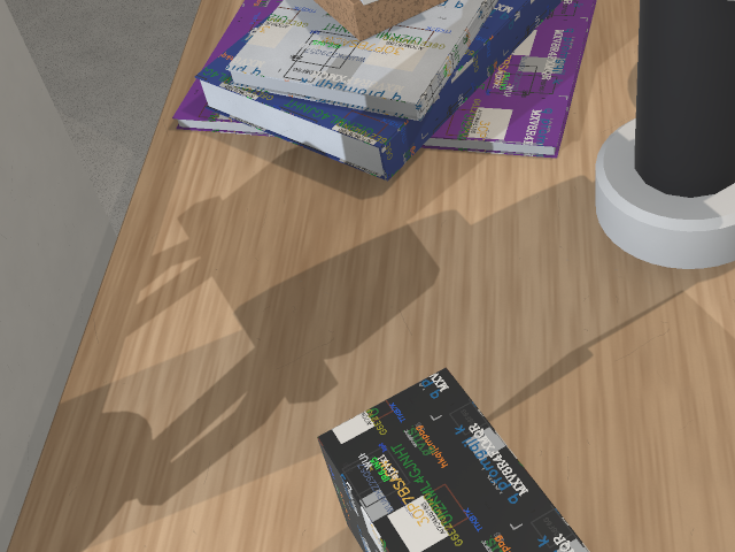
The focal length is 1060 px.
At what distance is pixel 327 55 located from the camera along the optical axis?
0.63 m

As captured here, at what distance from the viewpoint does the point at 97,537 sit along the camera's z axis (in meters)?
0.48

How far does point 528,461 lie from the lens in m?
0.47

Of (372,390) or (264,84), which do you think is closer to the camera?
(372,390)

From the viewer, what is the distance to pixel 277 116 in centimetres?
63.0

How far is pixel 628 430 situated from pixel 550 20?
311 mm

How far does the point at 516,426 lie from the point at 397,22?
27.1cm

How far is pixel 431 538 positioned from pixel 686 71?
23.6cm

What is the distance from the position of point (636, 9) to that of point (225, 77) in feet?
0.89

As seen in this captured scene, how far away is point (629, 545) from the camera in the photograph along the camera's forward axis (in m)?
0.44

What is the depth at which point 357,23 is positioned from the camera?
2.034 feet

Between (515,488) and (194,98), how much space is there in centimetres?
38.9

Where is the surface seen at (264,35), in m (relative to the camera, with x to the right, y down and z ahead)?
(-0.063, -0.147, 0.650)

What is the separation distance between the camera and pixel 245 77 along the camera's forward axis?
2.080ft

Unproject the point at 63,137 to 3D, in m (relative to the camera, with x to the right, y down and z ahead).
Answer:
(-0.365, -0.166, 1.289)

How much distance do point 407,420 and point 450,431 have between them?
0.060 ft

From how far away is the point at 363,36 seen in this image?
24.71 inches

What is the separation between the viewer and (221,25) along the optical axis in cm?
75.0

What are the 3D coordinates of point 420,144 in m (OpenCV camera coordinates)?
(0.031, -0.076, 0.614)
